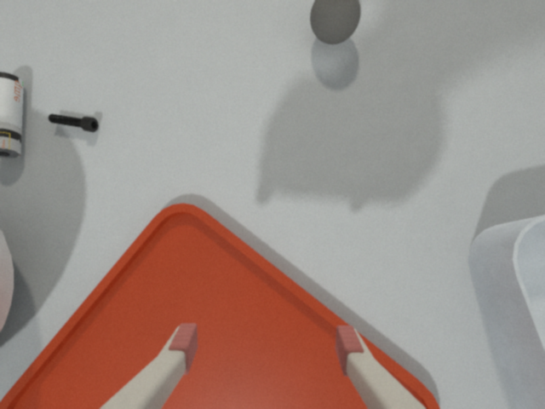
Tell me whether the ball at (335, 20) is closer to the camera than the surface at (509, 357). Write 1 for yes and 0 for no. 0
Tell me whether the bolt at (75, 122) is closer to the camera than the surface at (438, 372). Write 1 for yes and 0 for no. 0
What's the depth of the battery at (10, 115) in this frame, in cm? 23.8 centimeters
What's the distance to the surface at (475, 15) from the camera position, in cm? 24.5 centimeters
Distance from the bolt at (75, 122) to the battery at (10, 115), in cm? 5.3 centimeters
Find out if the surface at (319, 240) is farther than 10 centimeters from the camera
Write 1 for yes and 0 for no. 1
